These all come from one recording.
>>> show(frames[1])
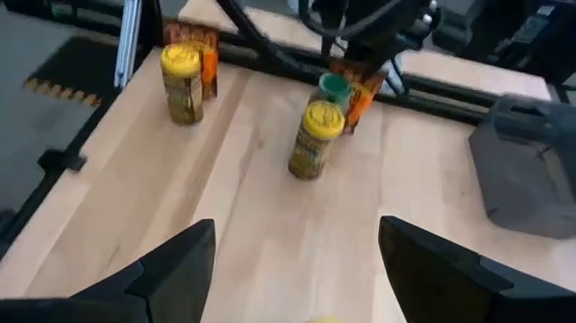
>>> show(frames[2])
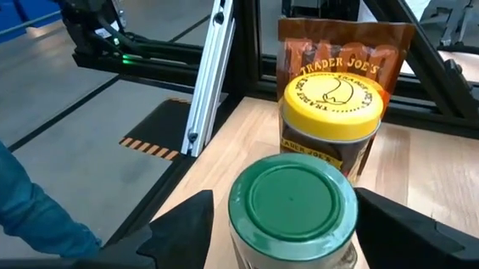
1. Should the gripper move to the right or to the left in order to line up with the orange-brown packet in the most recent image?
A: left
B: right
B: right
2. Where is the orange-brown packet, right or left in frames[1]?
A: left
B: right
A: left
